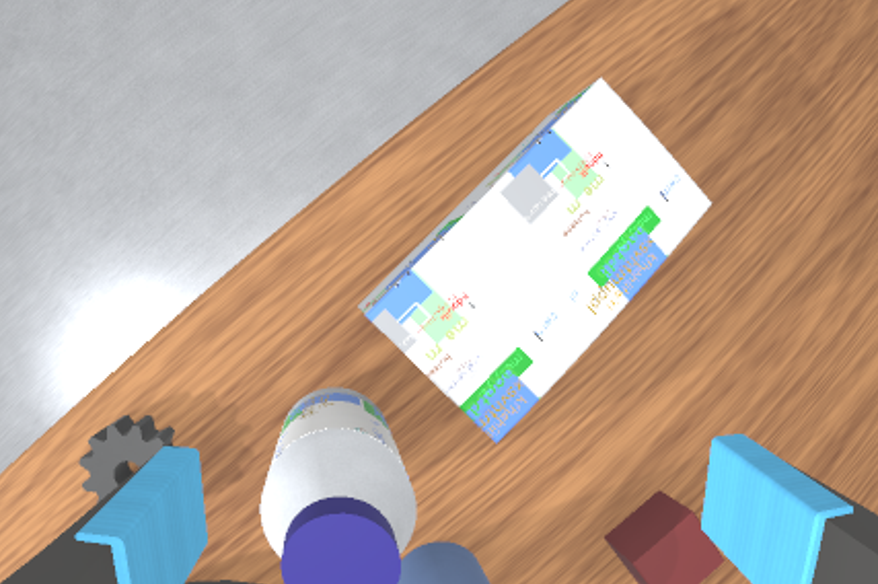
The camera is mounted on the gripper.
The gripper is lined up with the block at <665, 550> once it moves 4.3 in right and 4.0 in down.
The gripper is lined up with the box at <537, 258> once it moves 1.5 in right and 1.3 in up.
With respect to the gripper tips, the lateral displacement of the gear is 5.0 in left.
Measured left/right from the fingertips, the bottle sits 1.1 in left.
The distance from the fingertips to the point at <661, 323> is 9.0 in.
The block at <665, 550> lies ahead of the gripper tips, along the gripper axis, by 6.0 in.
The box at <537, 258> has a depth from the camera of 9.1 in.
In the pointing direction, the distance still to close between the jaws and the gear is 5.8 in.
